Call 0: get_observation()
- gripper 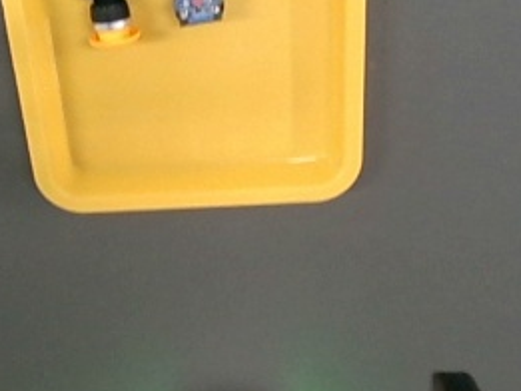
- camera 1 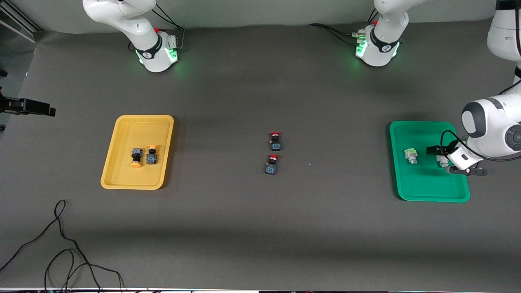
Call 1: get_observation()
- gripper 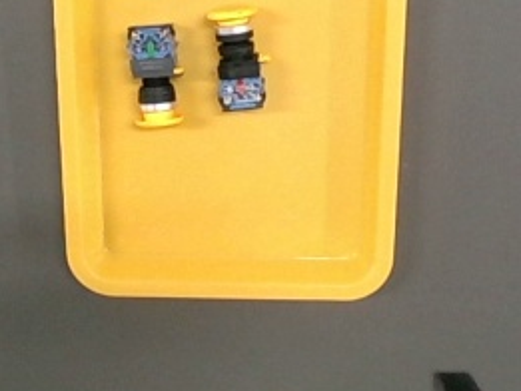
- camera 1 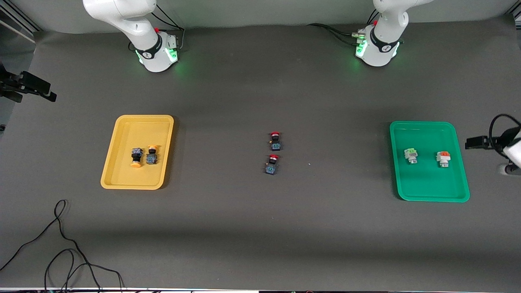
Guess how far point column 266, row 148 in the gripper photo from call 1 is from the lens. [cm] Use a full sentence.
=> Point column 266, row 148 in the gripper photo from call 1 appears at a camera distance of 63.2cm.
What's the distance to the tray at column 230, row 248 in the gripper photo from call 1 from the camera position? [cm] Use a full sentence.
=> The z-distance from the camera to the tray at column 230, row 248 in the gripper photo from call 1 is 66.1cm.
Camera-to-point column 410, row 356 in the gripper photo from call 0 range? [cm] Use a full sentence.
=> From where the picture was taken, point column 410, row 356 in the gripper photo from call 0 is about 76.9cm away.
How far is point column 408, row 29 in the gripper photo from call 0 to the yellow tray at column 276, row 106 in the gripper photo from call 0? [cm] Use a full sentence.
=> The straight-line distance between point column 408, row 29 in the gripper photo from call 0 and the yellow tray at column 276, row 106 in the gripper photo from call 0 is 12.2cm.
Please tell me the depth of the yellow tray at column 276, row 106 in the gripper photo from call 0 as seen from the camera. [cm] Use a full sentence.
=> Relative to the camera, the yellow tray at column 276, row 106 in the gripper photo from call 0 sits at a depth of 63.0cm.
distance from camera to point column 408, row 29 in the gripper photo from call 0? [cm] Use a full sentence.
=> Point column 408, row 29 in the gripper photo from call 0 has a depth from the camera of 60.1cm.
